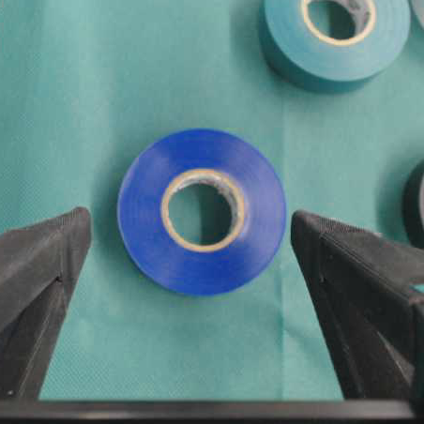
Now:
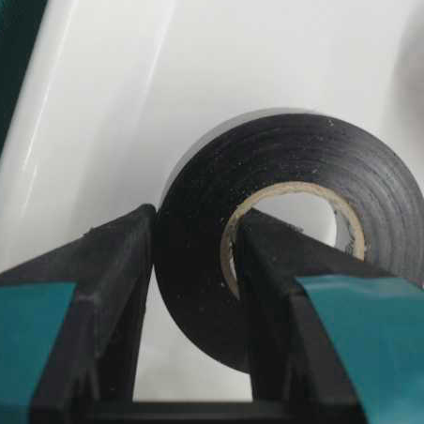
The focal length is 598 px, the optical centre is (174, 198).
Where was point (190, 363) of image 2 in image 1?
out of view
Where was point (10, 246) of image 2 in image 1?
out of view
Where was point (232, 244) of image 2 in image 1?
moved
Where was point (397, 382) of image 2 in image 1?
on the gripper
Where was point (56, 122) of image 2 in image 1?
out of view
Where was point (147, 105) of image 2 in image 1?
out of view
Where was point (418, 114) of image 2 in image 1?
out of view
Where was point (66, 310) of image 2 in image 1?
on the gripper
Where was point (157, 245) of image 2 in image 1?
moved
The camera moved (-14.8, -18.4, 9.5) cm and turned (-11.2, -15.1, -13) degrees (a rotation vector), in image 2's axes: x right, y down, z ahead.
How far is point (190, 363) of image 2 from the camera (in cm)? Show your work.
Match in image 1: out of view, so can't triangulate
Estimated depth ≈ 19.8 cm
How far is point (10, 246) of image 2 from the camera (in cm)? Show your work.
Match in image 1: out of view, so can't triangulate
Estimated depth ≈ 17.2 cm
